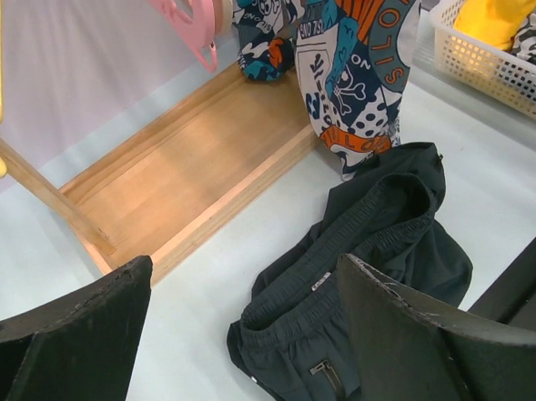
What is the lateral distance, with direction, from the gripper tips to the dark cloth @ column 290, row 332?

54 mm to the right

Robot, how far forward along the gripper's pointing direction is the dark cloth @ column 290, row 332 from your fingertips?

88 mm

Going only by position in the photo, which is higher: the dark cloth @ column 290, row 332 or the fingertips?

the fingertips

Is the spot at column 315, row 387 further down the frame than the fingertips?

yes

